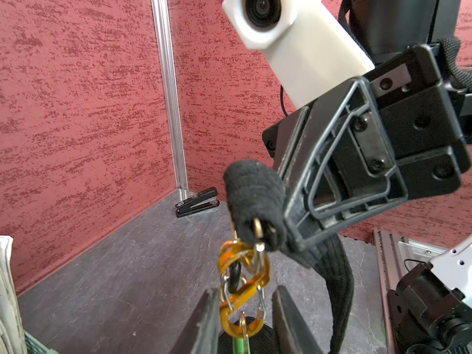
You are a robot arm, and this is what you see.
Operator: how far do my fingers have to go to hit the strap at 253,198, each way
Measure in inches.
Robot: right by 0.1, then up by 2.2, then back by 0.4
